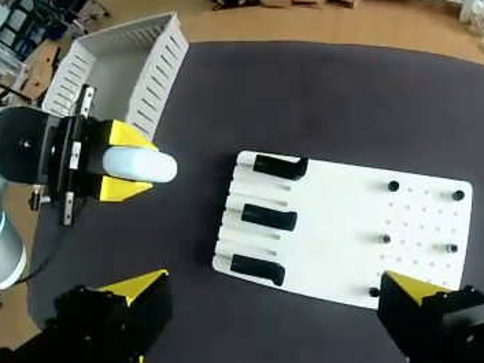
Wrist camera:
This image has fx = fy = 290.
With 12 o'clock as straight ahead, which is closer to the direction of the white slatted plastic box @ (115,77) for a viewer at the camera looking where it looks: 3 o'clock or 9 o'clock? 9 o'clock
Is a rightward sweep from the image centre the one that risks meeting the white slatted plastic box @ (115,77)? no
